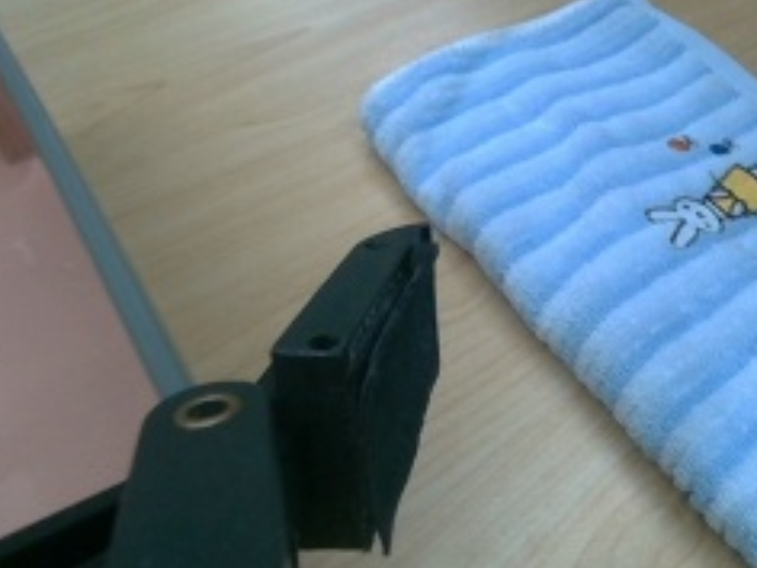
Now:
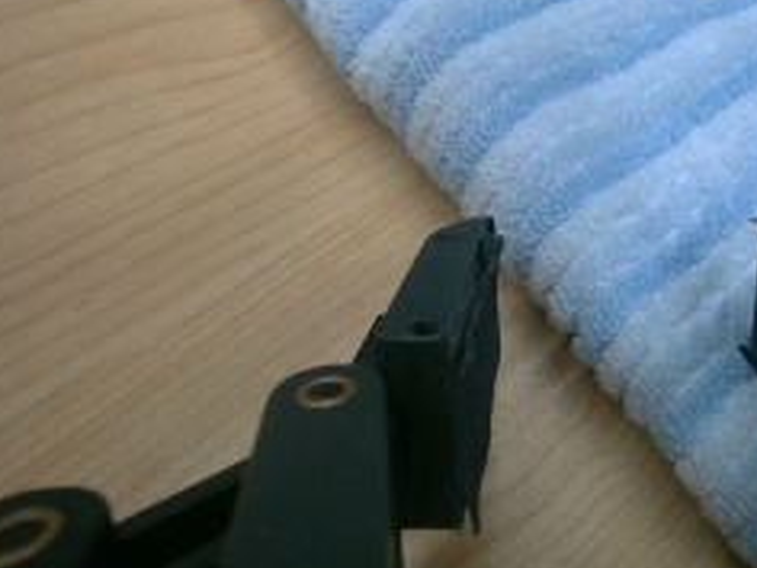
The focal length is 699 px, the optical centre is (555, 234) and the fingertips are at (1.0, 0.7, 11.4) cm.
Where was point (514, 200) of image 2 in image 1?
[649, 411]
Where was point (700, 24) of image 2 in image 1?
[751, 282]
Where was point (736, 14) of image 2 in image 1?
out of view
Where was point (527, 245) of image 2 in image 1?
[658, 438]
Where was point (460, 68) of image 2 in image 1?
[609, 327]
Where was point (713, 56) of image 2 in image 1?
out of view
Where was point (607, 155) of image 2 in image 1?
[701, 380]
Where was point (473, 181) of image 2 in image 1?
[622, 398]
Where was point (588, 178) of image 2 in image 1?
[692, 396]
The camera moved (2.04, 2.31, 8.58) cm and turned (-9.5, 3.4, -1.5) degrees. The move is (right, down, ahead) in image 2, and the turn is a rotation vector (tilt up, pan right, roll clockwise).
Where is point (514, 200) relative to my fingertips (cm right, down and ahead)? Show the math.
Same point in image 1: (649, 411)
Lens distortion: small
Without the rotation = (649, 411) rotated by (9.5, -3.4, 1.5) degrees = (602, 293)
Disparity in y = 293 - 200 = 93 px
Pixels from centre = 293 - 234 = 59 px
Depth = (focal length * move down - pixels from centre * move ahead) / disparity = (699 * 2.31 - 59 * 8.58) / 93 = (1614.69 - 506.22) / 93 = 1108.47 / 93 = 11.9 cm
Right of the camera = (x - centre x) * depth / focal length = (514 - 555) * 11.9 / 699 = -0.7 cm
Down from the camera = (y - centre y) * depth / focal length = (200 - 234) * 11.9 / 699 = -0.6 cm
Offset = (right, down, depth) - fingertips = (-0.7, -0.6, 11.9) - (1.0, 0.7, 11.4) = (-1.7, -1.3, 0.5) cm
Is that point where the fingertips would close? maybe
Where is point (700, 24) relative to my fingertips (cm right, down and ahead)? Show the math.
Same point in image 1: (751, 282)
Lens distortion: small
Without the rotation = (751, 282) rotated by (9.5, -3.4, 1.5) degrees = (707, 170)
Disparity in y = 170 - 24 = 146 px
Pixels from centre = 170 - 234 = -64 px
Depth = (focal length * move down - pixels from centre * move ahead) / disparity = (699 * 2.31 - (-64) * 8.58) / 146 = (1614.69 - (-549.12)) / 146 = 2163.81 / 146 = 14.8 cm
Right of the camera = (x - centre x) * depth / focal length = (700 - 555) * 14.8 / 699 = 3.1 cm
Down from the camera = (y - centre y) * depth / focal length = (24 - 234) * 14.8 / 699 = -4.4 cm
Offset = (right, down, depth) - fingertips = (3.1, -4.4, 14.8) - (1.0, 0.7, 11.4) = (2.1, -5.1, 3.4) cm
Is that point where the fingertips would close? no
